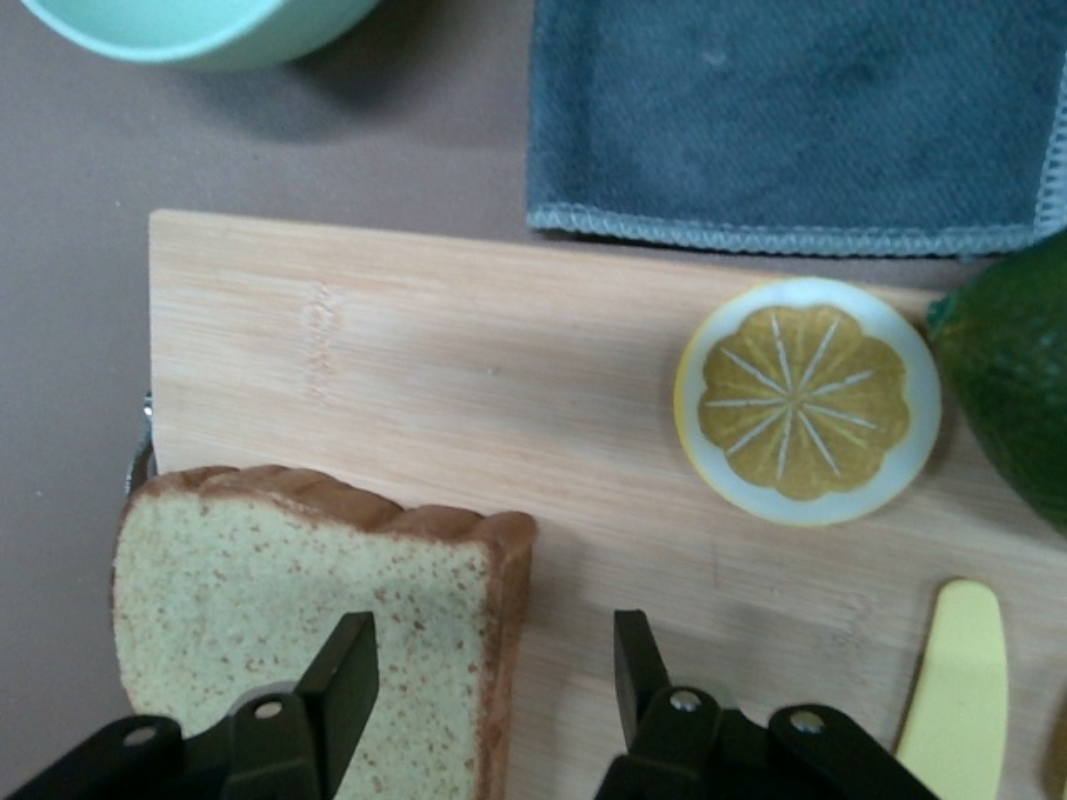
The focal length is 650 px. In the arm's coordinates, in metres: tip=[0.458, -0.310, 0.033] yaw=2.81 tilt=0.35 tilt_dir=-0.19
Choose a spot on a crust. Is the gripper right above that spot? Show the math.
Crust: pixel (509, 634)
Where the gripper would land: (510, 617)
Offset right in the picture: about -0.002 m
Offset up in the picture: about -0.008 m
Picture right, in the arm's axes = (cos(yaw), sin(yaw)) = (cos(2.81), sin(2.81)) = (-0.946, 0.326)
Picture up, in the arm's axes = (-sin(yaw), cos(yaw)) = (-0.326, -0.946)
Move = offset right * picture right + offset up * picture up = -0.002 * (-0.946, 0.326) + (-0.008) * (-0.326, -0.946) = (0.005, 0.007) m
Goal = tip + move = (0.458, -0.310) + (0.005, 0.007) = (0.463, -0.303) m
Length of the move = sqrt(0.005^2 + 0.007^2) = 0.009 m
Lined up (within 0.02 m)? 0.009 < 0.02, so yes
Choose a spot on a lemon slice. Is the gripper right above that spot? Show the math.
Lemon slice: pixel (807, 400)
Where the gripper would land: (510, 617)
Offset right in the picture: about 0.072 m
Offset up in the picture: about 0.060 m
Picture right, in the arm's axes = (cos(yaw), sin(yaw)) = (cos(2.81), sin(2.81)) = (-0.946, 0.326)
Picture up, in the arm's axes = (-sin(yaw), cos(yaw)) = (-0.326, -0.946)
Move = offset right * picture right + offset up * picture up = 0.072 * (-0.946, 0.326) + 0.060 * (-0.326, -0.946) = (-0.088, -0.033) m
Goal = tip + move = (0.458, -0.310) + (-0.088, -0.033) = (0.370, -0.343) m
Length of the move = sqrt((-0.088)^2 + (-0.033)^2) = 0.094 m
Lined up (within 0.02 m)? 0.094 >= 0.02, so no
